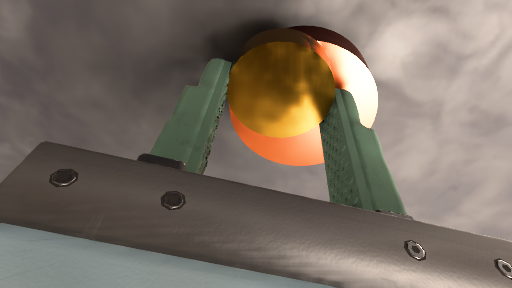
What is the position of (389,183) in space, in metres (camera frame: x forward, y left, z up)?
(0.099, -0.043, -0.013)

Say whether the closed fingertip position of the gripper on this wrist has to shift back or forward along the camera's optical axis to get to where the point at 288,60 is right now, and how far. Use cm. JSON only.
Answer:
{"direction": "back", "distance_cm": 2.2}

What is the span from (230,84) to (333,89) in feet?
0.148

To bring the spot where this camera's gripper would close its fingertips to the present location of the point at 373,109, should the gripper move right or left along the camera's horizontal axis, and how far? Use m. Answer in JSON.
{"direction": "right", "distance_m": 0.049}

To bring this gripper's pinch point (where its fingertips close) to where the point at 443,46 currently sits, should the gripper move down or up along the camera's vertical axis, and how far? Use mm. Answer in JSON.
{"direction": "up", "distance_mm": 24}

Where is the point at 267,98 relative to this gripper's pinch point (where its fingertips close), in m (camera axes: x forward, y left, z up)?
(-0.010, 0.005, -0.004)

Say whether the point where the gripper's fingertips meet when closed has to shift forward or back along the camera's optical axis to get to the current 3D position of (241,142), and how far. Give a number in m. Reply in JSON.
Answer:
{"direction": "forward", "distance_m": 0.053}

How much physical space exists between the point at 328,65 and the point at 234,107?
1.80 inches

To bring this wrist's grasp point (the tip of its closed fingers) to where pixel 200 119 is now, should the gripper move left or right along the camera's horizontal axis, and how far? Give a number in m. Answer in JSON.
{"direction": "left", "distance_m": 0.029}

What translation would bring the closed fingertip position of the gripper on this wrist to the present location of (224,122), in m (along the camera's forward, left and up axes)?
(0.044, 0.030, -0.011)

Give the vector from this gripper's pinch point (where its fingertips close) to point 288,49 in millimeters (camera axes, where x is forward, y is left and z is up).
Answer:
(-25, -3, 13)

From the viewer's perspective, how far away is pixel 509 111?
0.175 metres

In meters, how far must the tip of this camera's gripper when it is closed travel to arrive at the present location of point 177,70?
0.062

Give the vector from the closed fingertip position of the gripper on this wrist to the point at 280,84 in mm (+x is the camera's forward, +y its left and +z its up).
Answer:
(-15, 0, 1)

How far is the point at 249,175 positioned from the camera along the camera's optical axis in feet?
0.728

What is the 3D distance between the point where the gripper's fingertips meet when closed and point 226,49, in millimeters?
39

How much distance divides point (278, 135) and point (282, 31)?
48 millimetres

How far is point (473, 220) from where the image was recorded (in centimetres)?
23.4

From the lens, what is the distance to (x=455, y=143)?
7.53 inches

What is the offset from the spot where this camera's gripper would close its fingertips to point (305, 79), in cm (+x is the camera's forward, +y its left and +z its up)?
(-1.8, -1.1, 0.3)
